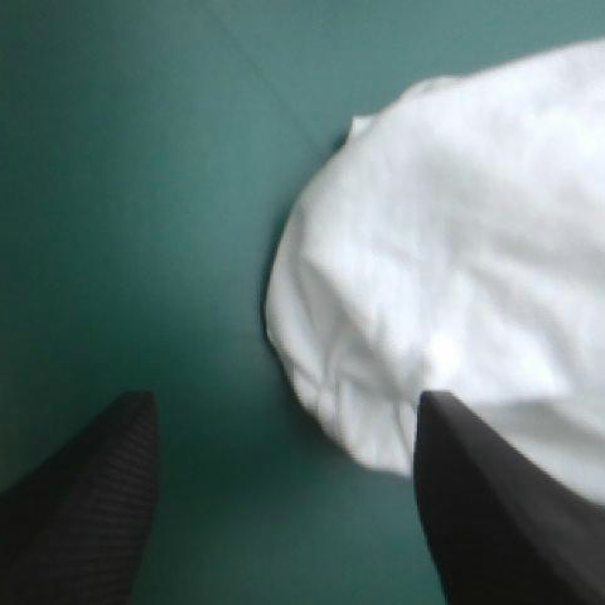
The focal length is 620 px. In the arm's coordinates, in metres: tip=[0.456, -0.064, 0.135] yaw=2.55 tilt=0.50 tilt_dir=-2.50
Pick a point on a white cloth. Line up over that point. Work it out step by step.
White cloth: at (490, 246)
Going straight down, the gripper lands at: (258, 407)
Offset right in the picture ≈ 0.058 m
Offset up in the picture ≈ 0.040 m
Picture right, in the arm's axes = (cos(yaw), sin(yaw)) = (cos(2.55), sin(2.55)) = (-0.830, 0.558)
Picture up, in the arm's axes = (-sin(yaw), cos(yaw)) = (-0.558, -0.830)
Move = offset right · picture right + offset up · picture up = 0.058 · (-0.830, 0.558) + 0.040 · (-0.558, -0.830) = (-0.070, -0.001) m
Target = tip + move = (0.456, -0.064) + (-0.070, -0.001) = (0.386, -0.065) m
Length of the move = √((-0.070)² + (-0.001)²) = 0.070 m
Lined up before moving (within 0.02 m)? 0.070 ≥ 0.02, so no
